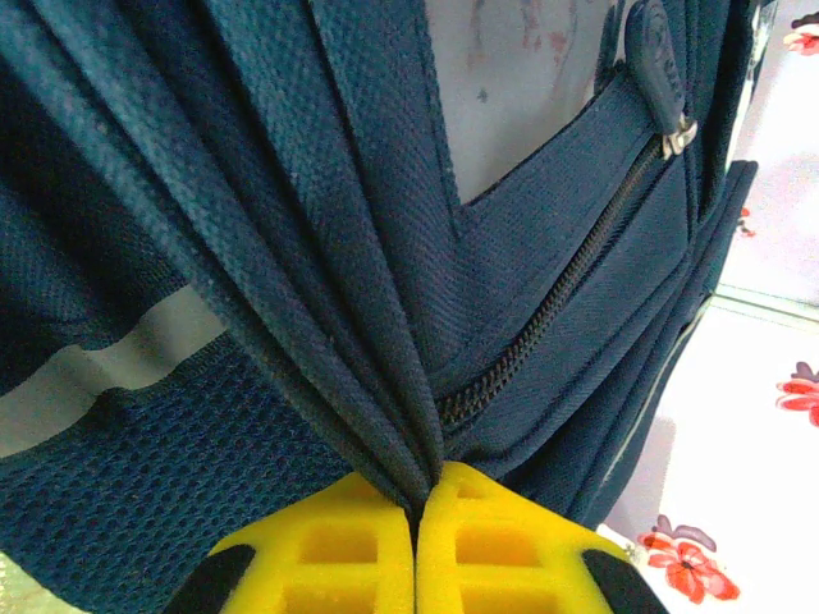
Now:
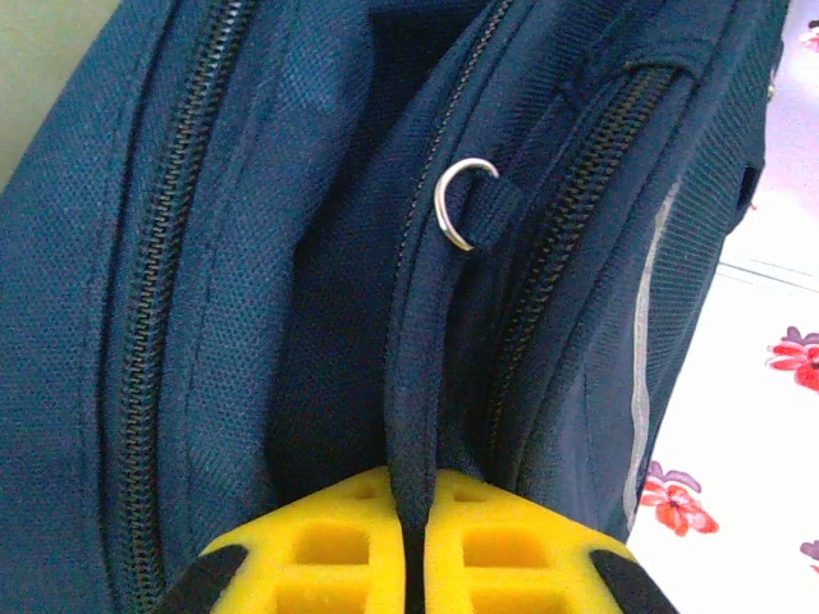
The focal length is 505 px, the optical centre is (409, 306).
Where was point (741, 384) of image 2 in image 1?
[751, 427]
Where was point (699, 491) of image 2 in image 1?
[713, 550]
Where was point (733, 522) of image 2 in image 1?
[755, 587]
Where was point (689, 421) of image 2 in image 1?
[696, 469]
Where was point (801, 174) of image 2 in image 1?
[798, 194]
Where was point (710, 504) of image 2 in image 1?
[727, 565]
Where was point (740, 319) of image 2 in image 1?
[744, 355]
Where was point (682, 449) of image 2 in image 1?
[691, 501]
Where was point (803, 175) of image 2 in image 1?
[799, 195]
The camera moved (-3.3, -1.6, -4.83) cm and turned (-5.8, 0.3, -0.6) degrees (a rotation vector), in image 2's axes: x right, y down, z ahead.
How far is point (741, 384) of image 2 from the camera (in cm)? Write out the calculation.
In image 1: (751, 427)
Lens distortion: small
Corrected for the turn = (751, 427) rotated by (5.8, -0.3, 0.6) degrees = (740, 377)
Disparity in y = 377 - 384 = -7 px, too small to triangulate
Estimated depth ≈ 72.5 cm
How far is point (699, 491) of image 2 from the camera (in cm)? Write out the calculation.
In image 1: (713, 550)
Lens distortion: small
Corrected for the turn = (713, 550) rotated by (5.8, -0.3, 0.6) degrees = (695, 492)
Disparity in x = 695 - 699 = -4 px, too small to triangulate
Estimated depth ≈ 70.5 cm
